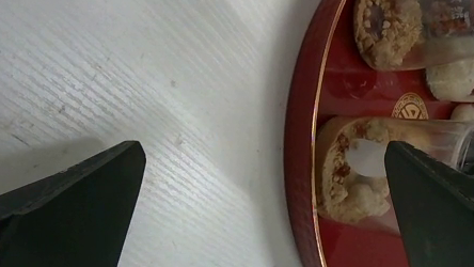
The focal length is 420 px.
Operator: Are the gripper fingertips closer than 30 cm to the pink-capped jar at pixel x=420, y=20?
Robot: yes
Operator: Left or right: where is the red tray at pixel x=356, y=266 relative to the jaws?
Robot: right
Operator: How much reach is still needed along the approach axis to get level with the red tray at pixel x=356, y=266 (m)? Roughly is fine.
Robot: 0.01 m
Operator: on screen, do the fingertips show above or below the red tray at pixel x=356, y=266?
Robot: above
